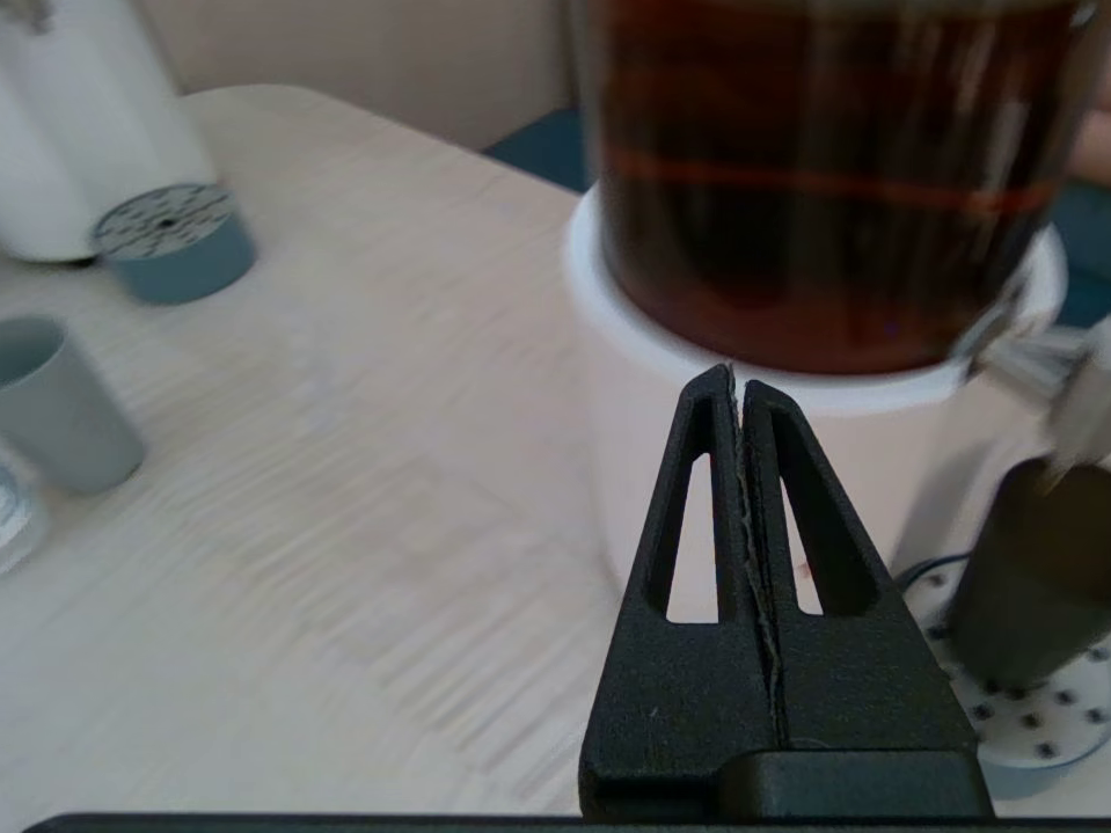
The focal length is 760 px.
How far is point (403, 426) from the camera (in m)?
0.574
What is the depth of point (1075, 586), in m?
0.366
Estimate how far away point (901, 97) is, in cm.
19.9
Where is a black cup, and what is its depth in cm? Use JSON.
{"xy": [1051, 589], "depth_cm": 30.3}
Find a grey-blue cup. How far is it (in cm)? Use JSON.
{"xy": [36, 399], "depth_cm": 47.5}
